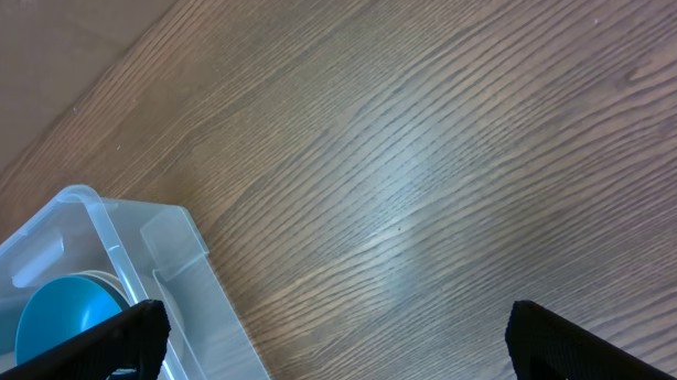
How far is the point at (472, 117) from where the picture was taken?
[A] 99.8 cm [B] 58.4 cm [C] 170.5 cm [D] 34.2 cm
[D] 34.2 cm
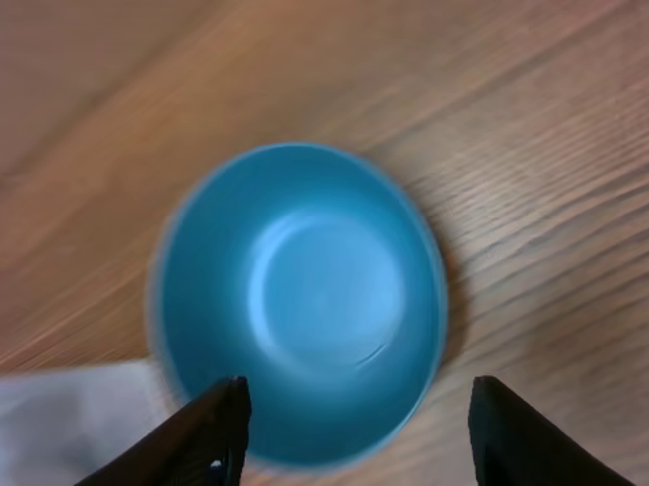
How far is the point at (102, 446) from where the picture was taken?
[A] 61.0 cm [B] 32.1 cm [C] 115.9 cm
[B] 32.1 cm
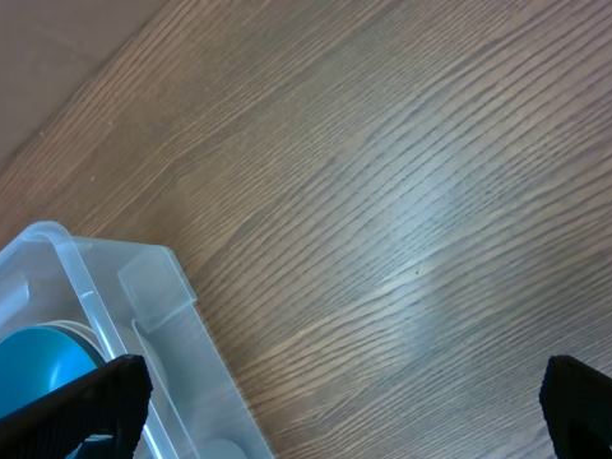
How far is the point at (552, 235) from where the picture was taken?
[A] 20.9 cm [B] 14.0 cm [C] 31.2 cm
[C] 31.2 cm
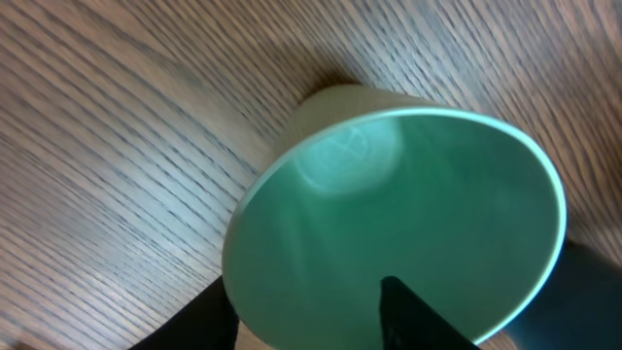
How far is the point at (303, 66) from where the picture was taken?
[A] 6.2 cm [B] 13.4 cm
[B] 13.4 cm
